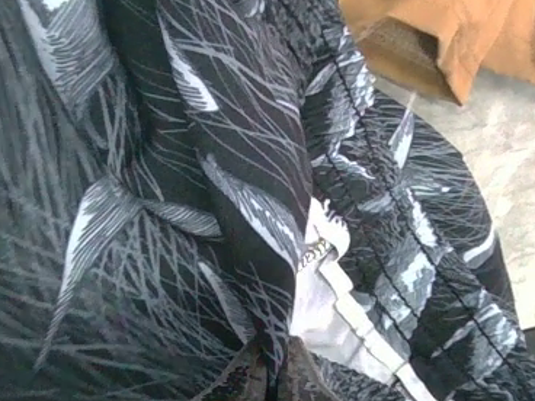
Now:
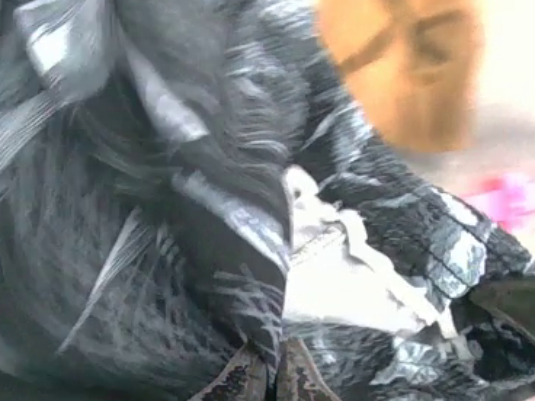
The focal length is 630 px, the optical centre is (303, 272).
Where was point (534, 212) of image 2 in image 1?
out of view
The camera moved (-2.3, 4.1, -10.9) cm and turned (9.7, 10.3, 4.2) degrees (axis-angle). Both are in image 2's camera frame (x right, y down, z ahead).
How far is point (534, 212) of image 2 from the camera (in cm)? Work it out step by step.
In image 1: out of view, so can't triangulate
Estimated depth ≈ 57.0 cm
